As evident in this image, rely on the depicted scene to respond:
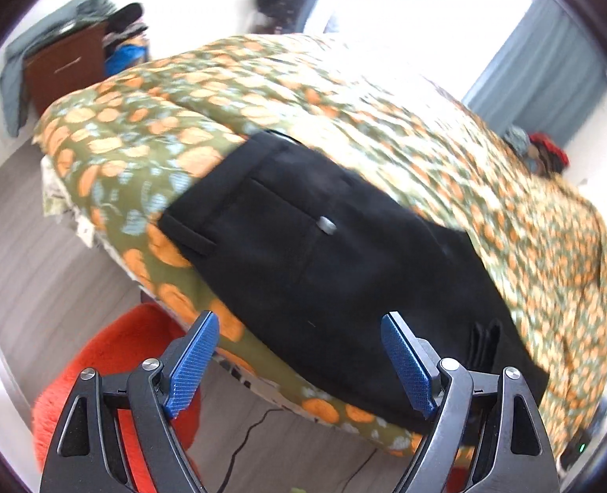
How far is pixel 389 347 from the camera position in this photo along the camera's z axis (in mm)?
99

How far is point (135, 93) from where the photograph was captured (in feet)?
0.91

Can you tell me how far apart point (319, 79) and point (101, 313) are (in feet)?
2.73

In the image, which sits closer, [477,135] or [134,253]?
[134,253]

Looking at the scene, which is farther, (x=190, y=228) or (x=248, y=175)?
(x=248, y=175)

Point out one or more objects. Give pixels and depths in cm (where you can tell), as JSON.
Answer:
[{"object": "leg hems", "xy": [487, 343], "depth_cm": 20.9}, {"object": "orange-red rug", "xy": [116, 367]}, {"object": "grey button", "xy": [327, 226], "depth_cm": 19.1}, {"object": "cable", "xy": [242, 441]}]

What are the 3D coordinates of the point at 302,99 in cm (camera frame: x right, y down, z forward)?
(-0.1, -27.5, 39.4)

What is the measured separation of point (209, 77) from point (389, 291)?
45.5 cm

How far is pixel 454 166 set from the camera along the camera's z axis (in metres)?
0.46

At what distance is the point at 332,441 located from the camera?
0.52 meters

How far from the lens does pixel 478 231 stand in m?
0.39

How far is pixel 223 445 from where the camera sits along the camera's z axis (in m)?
0.44

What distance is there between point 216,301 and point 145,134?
0.23 metres

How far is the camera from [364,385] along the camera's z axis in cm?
15.8

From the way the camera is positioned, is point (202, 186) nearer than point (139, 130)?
Yes

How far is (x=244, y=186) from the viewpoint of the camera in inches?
7.02

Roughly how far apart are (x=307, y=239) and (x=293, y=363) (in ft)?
0.30

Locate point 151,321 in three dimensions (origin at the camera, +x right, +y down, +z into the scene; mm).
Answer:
(-240, 118, 316)
